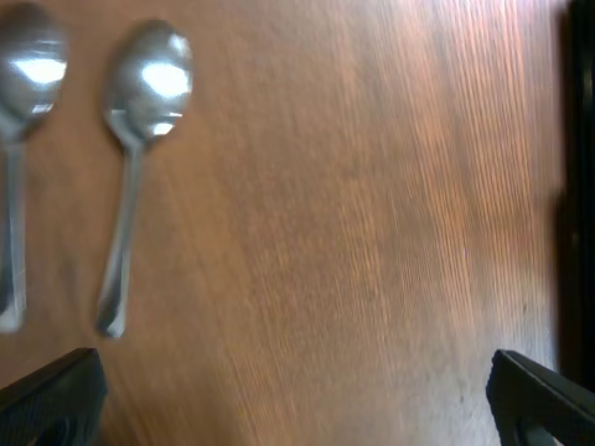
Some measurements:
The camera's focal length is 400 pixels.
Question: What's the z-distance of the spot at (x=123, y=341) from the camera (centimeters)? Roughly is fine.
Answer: Roughly 26 centimeters

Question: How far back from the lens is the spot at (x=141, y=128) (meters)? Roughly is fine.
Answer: Roughly 0.22 meters

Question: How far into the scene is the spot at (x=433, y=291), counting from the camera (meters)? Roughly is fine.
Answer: Roughly 0.27 meters

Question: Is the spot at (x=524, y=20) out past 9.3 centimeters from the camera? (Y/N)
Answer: Y

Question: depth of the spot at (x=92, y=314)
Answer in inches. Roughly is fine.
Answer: Roughly 10 inches

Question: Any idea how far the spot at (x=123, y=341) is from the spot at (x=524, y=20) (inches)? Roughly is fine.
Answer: Roughly 12 inches

